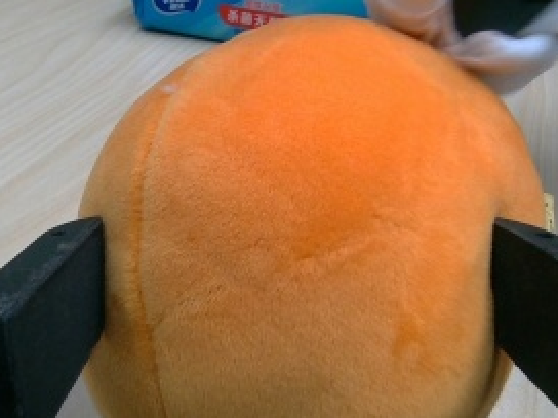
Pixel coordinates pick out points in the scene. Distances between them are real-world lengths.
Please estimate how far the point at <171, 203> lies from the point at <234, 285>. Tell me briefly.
My estimate is 1.8 cm.
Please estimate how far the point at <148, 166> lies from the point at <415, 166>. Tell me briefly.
My estimate is 4.9 cm.
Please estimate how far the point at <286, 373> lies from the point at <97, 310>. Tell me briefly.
My estimate is 3.6 cm.
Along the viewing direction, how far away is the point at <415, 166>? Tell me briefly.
I'd say 8.2 cm.
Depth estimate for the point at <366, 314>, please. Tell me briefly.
7.6 cm, roughly.
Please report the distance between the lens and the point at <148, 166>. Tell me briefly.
Roughly 8.0 cm.
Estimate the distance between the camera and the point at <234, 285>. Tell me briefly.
It's about 7.5 cm away.
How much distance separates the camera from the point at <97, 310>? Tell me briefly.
Estimated at 8.0 cm.
